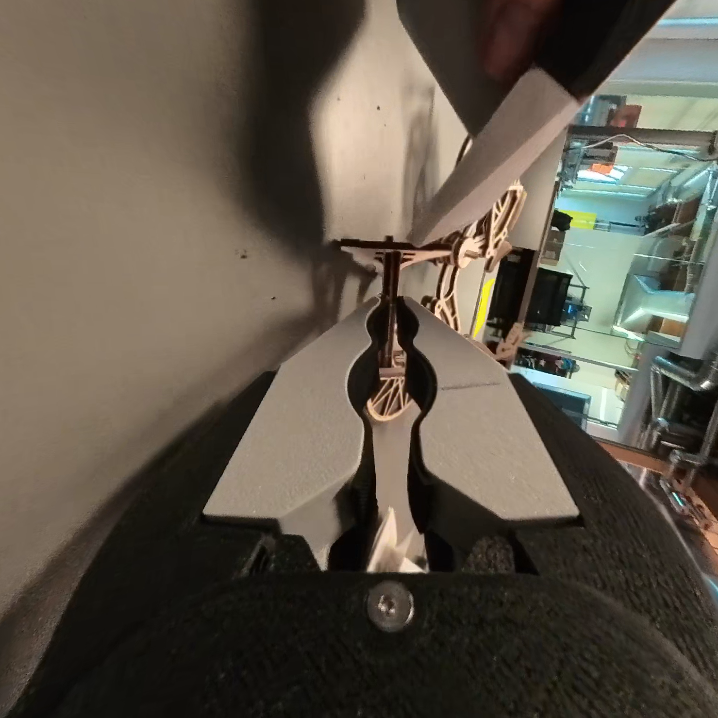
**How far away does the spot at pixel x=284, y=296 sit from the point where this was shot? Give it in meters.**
0.118 meters.

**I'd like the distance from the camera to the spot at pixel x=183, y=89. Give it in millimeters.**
Estimated at 73 millimeters.

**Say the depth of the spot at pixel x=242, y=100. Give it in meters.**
It's 0.085 meters away.

